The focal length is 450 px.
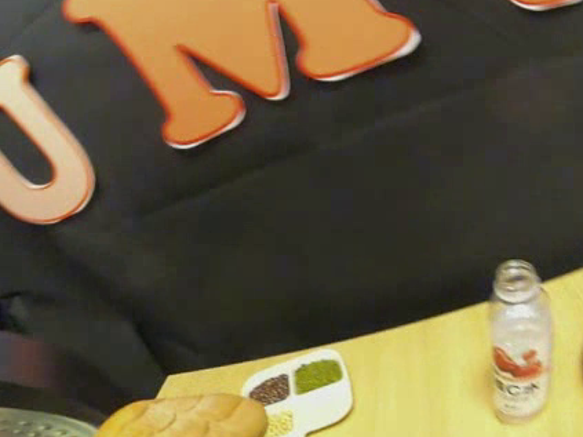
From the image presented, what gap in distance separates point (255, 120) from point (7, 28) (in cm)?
40.7

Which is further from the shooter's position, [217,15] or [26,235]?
[26,235]

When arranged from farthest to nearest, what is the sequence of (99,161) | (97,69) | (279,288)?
(279,288) > (99,161) > (97,69)

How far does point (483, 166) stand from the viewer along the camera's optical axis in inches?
21.87

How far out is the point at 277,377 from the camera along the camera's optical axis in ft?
2.077

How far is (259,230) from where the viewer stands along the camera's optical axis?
0.653 m

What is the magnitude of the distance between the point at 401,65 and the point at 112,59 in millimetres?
381

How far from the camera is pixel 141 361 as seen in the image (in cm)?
85.9

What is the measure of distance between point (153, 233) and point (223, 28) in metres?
0.377

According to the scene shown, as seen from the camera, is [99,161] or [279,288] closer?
[99,161]

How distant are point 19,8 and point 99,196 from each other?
370 millimetres

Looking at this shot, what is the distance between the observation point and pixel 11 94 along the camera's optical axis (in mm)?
570

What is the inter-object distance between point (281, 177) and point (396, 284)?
249 mm

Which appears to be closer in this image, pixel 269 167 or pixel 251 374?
pixel 269 167

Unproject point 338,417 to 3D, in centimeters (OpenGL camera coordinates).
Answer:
(7.7, -26.8, -50.3)

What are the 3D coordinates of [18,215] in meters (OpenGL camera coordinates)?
(-0.481, 0.016, -0.683)

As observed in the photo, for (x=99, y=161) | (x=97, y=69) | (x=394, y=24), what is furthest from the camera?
(x=99, y=161)

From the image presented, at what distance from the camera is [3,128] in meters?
0.602

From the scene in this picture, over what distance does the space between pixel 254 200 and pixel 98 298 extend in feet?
1.309

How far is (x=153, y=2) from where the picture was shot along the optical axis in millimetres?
496

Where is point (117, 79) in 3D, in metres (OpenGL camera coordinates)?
(-0.222, 0.227, -0.557)

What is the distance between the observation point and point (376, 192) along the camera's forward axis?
600 mm

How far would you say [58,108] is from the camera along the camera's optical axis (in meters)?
0.582
